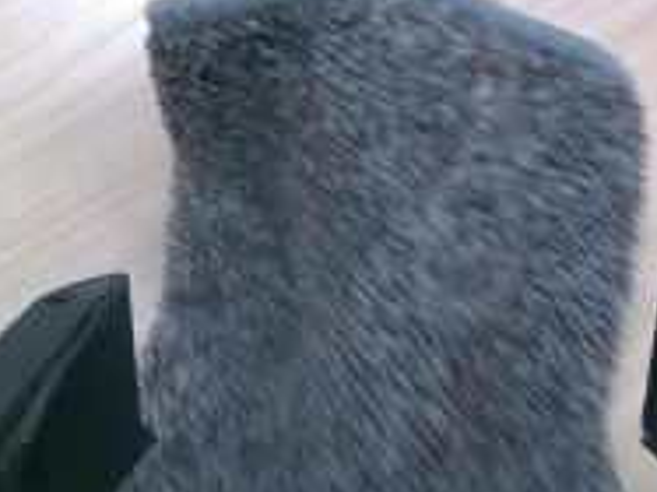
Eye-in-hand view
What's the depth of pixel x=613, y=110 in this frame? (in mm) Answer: 182 mm, roughly.
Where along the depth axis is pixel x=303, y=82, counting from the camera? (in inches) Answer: Depth: 6.9 in.
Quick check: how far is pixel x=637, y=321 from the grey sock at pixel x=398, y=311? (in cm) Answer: roughly 5.6 cm
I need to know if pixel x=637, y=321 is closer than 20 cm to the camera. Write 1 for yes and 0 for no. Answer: 1
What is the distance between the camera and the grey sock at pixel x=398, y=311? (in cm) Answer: About 15.0 cm from the camera.
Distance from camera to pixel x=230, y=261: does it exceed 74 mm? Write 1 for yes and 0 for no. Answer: 1
